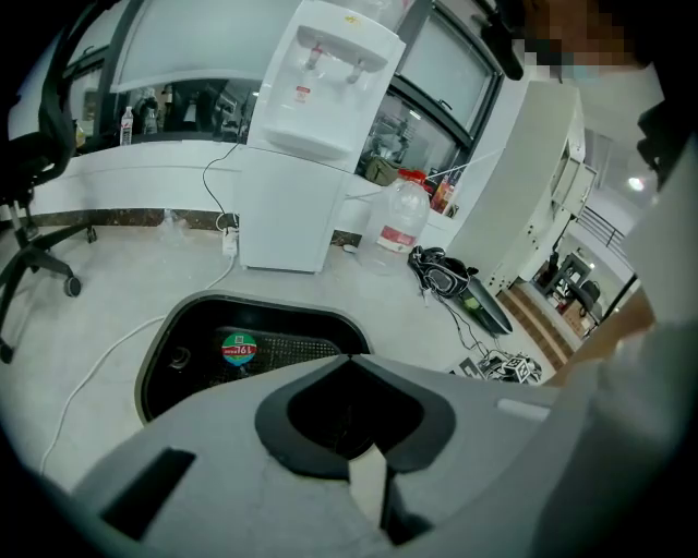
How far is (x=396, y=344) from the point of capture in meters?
0.52

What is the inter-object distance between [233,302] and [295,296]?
33.0cm

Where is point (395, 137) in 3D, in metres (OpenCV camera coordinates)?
(0.337, -1.013, 0.979)

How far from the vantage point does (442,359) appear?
52.6 centimetres

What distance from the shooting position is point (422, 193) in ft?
2.13

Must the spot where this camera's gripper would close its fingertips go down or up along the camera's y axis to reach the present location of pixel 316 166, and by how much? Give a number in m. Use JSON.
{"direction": "up", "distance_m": 0.349}

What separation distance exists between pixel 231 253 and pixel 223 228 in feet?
0.72

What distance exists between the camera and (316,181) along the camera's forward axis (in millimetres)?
422

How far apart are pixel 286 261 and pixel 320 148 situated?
377mm

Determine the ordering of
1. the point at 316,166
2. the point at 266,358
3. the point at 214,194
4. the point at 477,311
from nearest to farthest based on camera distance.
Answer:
the point at 266,358 < the point at 316,166 < the point at 214,194 < the point at 477,311

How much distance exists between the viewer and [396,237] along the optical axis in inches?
27.72

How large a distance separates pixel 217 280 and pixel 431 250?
121.0 cm

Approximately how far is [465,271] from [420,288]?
1.014 feet

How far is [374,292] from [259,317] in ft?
1.77

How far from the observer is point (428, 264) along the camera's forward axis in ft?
3.11

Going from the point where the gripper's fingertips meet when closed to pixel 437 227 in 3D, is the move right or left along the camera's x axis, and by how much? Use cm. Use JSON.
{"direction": "right", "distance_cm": 64.5}

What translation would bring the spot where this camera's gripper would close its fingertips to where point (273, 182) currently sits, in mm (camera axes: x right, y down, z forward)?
(-215, -305, 278)

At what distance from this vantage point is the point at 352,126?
35.8cm

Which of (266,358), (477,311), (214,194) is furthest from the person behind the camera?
(477,311)

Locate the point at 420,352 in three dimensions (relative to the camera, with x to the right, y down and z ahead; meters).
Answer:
(0.250, 0.276, 0.523)

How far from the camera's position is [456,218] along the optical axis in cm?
112.3

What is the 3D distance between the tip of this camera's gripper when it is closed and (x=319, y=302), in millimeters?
459

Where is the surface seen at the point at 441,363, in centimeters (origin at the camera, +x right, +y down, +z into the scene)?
(33.2, 32.3, 50.9)

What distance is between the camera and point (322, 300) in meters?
0.57

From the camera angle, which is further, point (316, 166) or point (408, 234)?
point (408, 234)

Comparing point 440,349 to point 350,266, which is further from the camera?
point 350,266

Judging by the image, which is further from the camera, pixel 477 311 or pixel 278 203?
pixel 477 311
